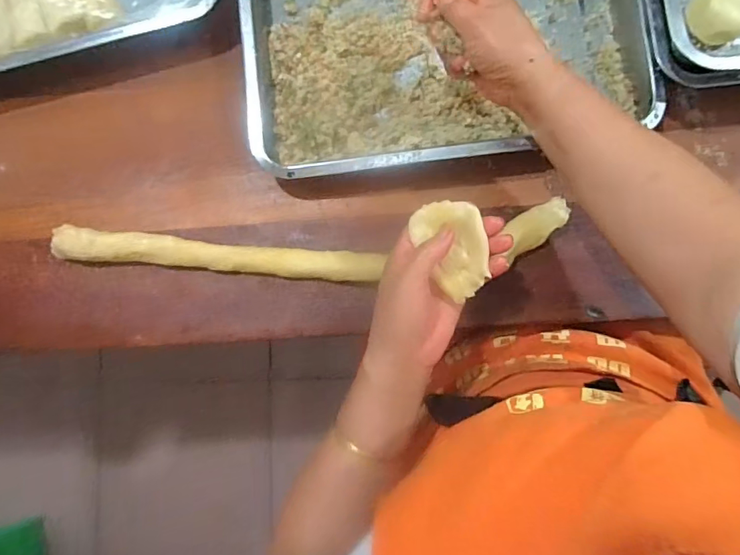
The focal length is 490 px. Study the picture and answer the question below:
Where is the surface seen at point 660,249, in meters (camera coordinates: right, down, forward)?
(0.211, -0.020, 0.355)

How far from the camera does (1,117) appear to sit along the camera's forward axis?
540mm

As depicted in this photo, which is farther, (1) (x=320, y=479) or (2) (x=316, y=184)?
(2) (x=316, y=184)

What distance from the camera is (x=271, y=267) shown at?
49.4 cm

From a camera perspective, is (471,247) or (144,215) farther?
(144,215)

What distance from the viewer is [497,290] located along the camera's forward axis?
0.50 meters

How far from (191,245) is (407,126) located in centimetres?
24.8

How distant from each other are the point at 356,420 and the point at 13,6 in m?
0.56

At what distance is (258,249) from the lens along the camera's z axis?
0.50 m

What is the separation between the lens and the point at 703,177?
1.119ft

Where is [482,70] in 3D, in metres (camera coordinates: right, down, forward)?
(0.094, -0.173, 0.410)

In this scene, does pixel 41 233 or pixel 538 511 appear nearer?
pixel 538 511

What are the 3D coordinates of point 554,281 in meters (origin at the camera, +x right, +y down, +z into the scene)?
(0.187, 0.004, 0.495)

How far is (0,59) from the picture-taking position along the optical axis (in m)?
0.52

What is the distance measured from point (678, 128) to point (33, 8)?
68.0cm

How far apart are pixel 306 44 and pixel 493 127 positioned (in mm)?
213

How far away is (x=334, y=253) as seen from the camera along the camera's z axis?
19.81 inches

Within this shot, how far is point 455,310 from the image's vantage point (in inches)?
16.11

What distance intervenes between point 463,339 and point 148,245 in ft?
1.10

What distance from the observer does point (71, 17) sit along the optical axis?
19.93 inches

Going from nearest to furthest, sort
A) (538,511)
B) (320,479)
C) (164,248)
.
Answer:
(538,511) < (320,479) < (164,248)

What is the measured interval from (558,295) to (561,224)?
73 millimetres

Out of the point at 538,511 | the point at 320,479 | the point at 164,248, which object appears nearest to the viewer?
the point at 538,511
